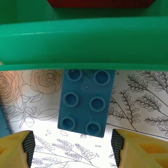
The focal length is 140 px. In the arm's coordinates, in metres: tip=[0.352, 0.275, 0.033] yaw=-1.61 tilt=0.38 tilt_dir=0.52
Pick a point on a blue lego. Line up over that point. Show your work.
Blue lego: pixel (86, 102)
Spot straight below the gripper: (73, 136)
Offset right in the picture ~ 0.010 m
Offset up in the picture ~ 0.024 m
Picture right, in the arm's axes = (cos(yaw), sin(yaw)) = (cos(-1.61), sin(-1.61)) = (-0.039, -0.999)
Picture up, in the arm's axes = (-sin(yaw), cos(yaw)) = (0.999, -0.039)
Move = offset right * picture right + offset up * picture up = 0.010 * (-0.039, -0.999) + 0.024 * (0.999, -0.039) = (0.024, -0.011) m
New position = tip + move = (0.352, 0.275) + (0.024, -0.011) = (0.376, 0.264) m
Length of the move = sqrt(0.024**2 + (-0.011)**2) = 0.026 m
Lined up before moving (within 0.02 m)? 0.026 >= 0.02, so no
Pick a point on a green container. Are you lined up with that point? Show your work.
Green container: pixel (70, 42)
Spot straight below the gripper: (73, 136)
Offset right in the picture ~ 0.005 m, after correcting for the viewing angle (in raw pixels, the point is left of the landing spot)
Offset up in the picture ~ 0.057 m
Picture right, in the arm's axes = (cos(yaw), sin(yaw)) = (cos(-1.61), sin(-1.61)) = (-0.039, -0.999)
Picture up, in the arm's axes = (-sin(yaw), cos(yaw)) = (0.999, -0.039)
Move = offset right * picture right + offset up * picture up = 0.005 * (-0.039, -0.999) + 0.057 * (0.999, -0.039) = (0.057, -0.007) m
New position = tip + move = (0.352, 0.275) + (0.057, -0.007) = (0.409, 0.268) m
Length of the move = sqrt(0.057**2 + (-0.007)**2) = 0.057 m
Lined up (within 0.02 m)? 0.057 >= 0.02, so no
